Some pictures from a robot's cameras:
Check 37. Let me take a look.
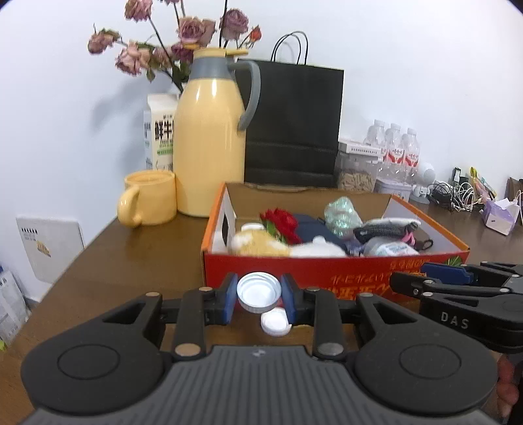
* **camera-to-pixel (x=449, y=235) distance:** 0.27 m.
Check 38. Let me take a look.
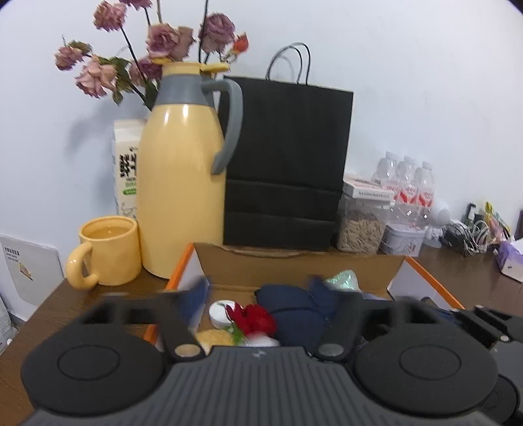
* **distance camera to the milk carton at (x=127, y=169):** 0.37 m.
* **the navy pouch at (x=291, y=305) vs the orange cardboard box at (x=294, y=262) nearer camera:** The navy pouch.
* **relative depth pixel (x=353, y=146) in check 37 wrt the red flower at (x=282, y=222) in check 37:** 0.22 m.
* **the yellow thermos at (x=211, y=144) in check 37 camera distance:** 0.39 m.
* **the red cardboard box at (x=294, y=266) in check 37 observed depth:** 0.21 m.
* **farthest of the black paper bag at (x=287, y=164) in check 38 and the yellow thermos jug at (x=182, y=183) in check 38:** The black paper bag.
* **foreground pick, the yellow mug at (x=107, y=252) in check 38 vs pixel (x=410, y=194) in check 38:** The yellow mug at (x=107, y=252) in check 38.
